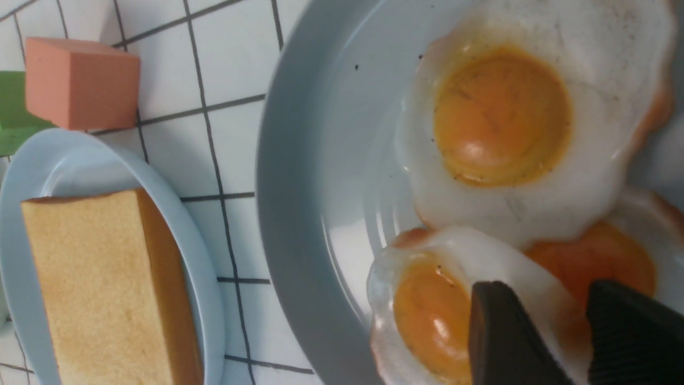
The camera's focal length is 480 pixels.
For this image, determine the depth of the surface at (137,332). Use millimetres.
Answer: Roughly 249 millimetres.
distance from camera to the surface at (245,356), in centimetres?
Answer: Roughly 24.5 centimetres.
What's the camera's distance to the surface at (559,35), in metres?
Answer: Roughly 0.132 metres.
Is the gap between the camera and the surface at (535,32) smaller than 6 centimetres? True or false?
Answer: False.
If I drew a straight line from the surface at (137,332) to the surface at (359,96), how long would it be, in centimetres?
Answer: Roughly 16.9 centimetres.
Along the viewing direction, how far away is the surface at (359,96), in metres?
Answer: Roughly 0.182 metres.
